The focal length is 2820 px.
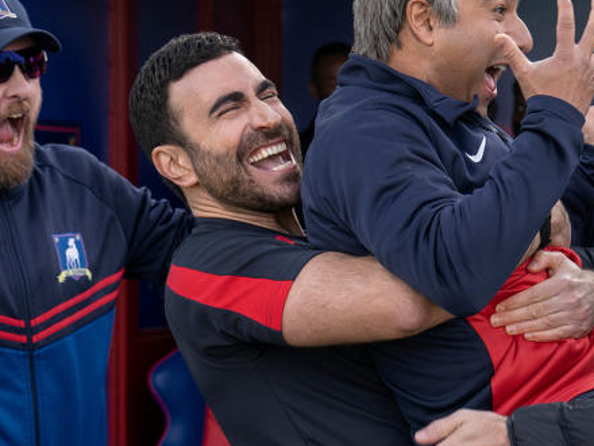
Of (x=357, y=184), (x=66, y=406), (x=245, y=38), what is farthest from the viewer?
(x=245, y=38)

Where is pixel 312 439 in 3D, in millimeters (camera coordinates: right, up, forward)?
(25, -353, 4597)

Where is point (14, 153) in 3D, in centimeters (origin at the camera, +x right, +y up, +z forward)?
(-64, 16, 645)

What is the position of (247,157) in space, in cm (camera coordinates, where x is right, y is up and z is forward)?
(-9, 12, 514)

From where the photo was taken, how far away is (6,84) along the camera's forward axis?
6564 millimetres

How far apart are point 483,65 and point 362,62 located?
0.20 meters

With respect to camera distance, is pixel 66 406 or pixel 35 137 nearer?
pixel 66 406

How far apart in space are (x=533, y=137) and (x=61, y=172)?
2.82 meters

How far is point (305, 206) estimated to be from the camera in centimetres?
458

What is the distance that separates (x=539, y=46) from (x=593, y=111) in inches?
242

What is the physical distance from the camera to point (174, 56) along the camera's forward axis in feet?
17.7

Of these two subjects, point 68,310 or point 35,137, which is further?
point 35,137

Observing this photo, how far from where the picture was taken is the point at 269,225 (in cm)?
514

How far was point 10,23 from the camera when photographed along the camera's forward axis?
6573 mm

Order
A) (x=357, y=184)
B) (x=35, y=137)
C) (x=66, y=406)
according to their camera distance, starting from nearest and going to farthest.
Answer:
1. (x=357, y=184)
2. (x=66, y=406)
3. (x=35, y=137)

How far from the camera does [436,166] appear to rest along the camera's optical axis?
4299 mm

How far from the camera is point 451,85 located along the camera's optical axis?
465 cm

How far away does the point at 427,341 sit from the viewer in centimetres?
441

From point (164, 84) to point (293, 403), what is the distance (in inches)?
38.9

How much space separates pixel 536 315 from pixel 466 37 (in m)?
0.49

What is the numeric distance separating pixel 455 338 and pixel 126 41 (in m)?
6.52

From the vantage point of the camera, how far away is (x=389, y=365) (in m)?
4.50

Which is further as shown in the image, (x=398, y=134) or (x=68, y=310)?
(x=68, y=310)
